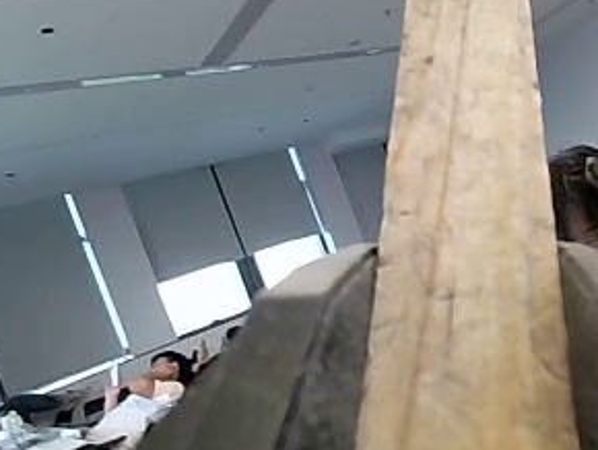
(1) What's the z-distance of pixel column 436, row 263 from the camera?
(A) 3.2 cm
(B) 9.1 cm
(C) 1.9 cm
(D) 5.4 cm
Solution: B
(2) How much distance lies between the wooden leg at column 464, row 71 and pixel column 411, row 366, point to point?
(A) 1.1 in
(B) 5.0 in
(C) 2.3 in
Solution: C
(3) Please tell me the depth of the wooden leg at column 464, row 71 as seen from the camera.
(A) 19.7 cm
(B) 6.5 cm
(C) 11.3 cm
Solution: C
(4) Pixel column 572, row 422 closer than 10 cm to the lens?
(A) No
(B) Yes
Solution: B
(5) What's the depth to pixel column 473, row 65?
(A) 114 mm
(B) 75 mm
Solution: A
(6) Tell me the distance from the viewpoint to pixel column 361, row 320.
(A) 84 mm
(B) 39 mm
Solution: A
